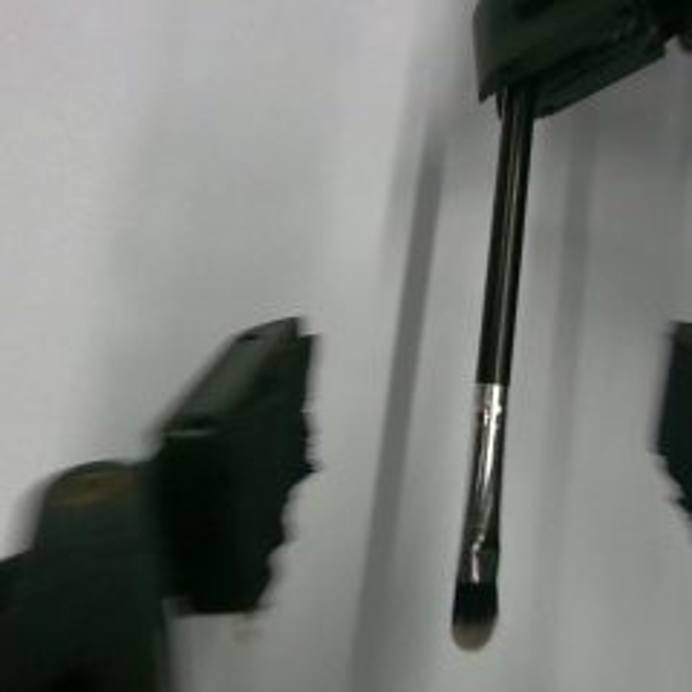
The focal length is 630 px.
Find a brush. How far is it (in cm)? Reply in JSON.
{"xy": [474, 598], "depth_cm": 11.8}
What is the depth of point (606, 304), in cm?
20.1
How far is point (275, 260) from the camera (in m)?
0.203
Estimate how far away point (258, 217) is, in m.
0.205
